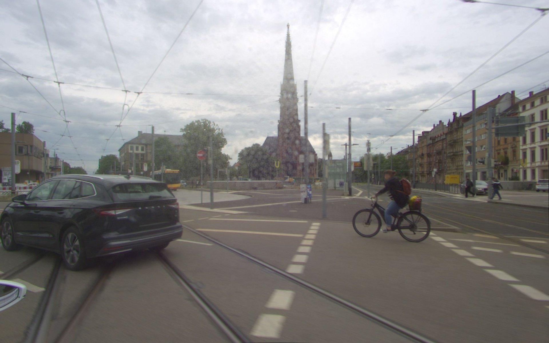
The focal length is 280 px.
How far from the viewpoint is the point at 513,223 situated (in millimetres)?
10007

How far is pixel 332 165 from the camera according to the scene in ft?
133

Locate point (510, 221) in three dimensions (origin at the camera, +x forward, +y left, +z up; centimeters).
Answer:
(1061, -891, -164)

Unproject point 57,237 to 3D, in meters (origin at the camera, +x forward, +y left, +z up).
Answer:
(4.86, 3.76, -1.02)

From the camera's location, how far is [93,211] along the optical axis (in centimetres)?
452

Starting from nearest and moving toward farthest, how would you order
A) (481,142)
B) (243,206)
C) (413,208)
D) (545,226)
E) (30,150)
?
1. (413,208)
2. (545,226)
3. (243,206)
4. (30,150)
5. (481,142)

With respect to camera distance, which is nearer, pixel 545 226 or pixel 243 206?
pixel 545 226

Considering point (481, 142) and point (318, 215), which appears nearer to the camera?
point (318, 215)

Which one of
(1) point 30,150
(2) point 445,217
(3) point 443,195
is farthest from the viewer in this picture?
(1) point 30,150

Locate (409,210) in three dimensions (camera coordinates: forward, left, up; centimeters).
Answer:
(667, -319, -77)

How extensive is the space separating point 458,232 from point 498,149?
74.6 m

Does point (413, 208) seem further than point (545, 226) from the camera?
No

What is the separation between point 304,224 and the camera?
9691 mm

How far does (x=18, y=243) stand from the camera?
5.87 metres

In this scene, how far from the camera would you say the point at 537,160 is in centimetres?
5277

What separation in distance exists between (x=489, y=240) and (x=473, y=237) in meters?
0.48

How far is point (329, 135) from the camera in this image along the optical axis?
11278 millimetres

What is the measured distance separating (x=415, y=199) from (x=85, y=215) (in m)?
6.71

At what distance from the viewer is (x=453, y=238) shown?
24.4 ft

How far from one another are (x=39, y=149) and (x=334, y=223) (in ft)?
164

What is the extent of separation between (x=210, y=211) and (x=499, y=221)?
12.1 metres

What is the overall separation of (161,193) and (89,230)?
145 centimetres

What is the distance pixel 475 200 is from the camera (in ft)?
70.1
